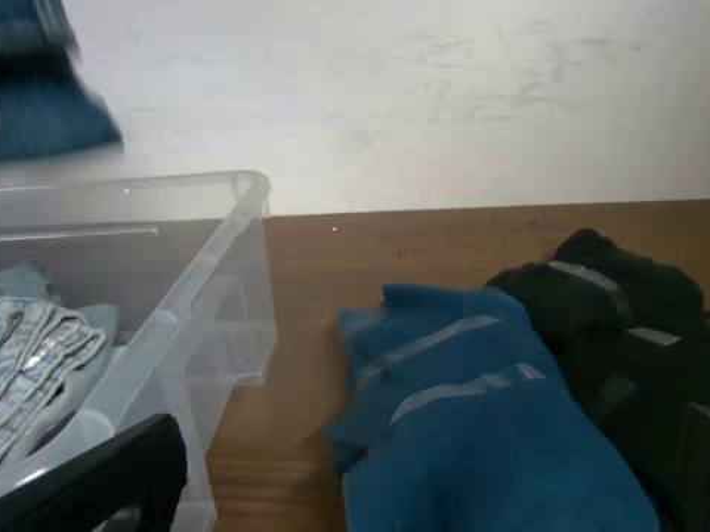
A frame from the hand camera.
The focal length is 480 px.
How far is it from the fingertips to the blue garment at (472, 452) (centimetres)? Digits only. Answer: 11.6
